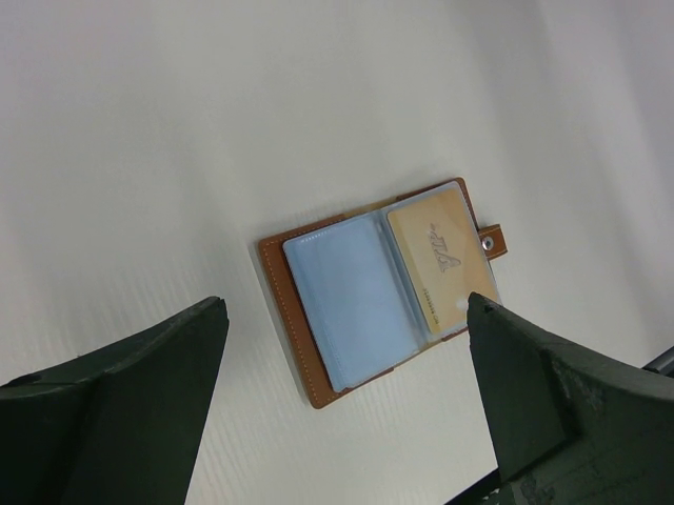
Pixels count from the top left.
depth check: the spot at (574, 308) vs the beige credit card @ (437, 253), which is farther
the spot at (574, 308)
which of the spot at (618, 293) and the blue plastic sleeve @ (349, 305) does the camera see from farther away
the spot at (618, 293)
Quick one: depth of the spot at (439, 61)?
approximately 30.2 cm
Measure how far the blue plastic sleeve @ (349, 305) and the spot at (439, 61) are from each other.
approximately 19.4 cm
